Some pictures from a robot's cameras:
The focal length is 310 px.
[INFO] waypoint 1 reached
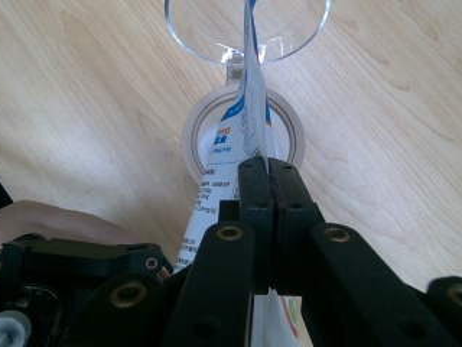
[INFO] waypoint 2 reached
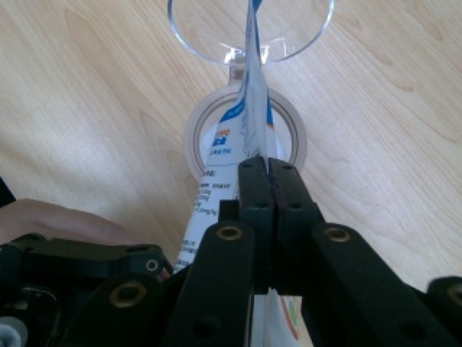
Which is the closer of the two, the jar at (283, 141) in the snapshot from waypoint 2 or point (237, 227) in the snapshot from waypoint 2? point (237, 227) in the snapshot from waypoint 2
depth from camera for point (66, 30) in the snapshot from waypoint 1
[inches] 12.0 inches
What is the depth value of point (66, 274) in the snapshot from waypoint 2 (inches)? 4.5 inches
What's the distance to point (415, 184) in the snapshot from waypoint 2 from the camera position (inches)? 11.4 inches
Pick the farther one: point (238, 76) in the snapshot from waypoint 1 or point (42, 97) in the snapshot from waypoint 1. point (42, 97) in the snapshot from waypoint 1
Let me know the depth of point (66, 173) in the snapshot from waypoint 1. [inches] 11.4 inches
